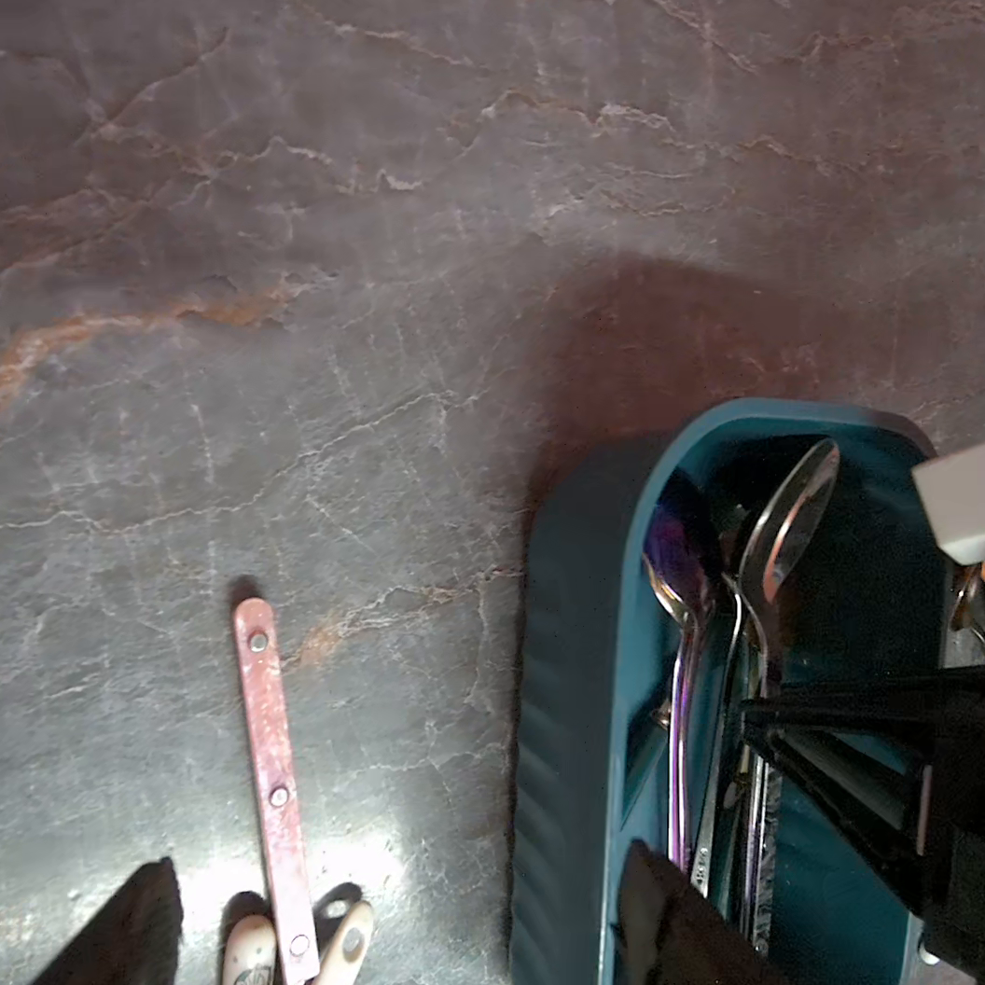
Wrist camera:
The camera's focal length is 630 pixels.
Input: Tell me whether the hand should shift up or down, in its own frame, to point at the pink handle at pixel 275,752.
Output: Down
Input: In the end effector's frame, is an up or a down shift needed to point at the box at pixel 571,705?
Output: Down
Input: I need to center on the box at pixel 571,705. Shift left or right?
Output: Right
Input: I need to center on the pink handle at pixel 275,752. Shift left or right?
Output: Left
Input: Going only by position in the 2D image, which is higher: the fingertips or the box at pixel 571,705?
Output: The box at pixel 571,705
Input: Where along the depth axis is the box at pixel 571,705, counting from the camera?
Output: 19.5 cm
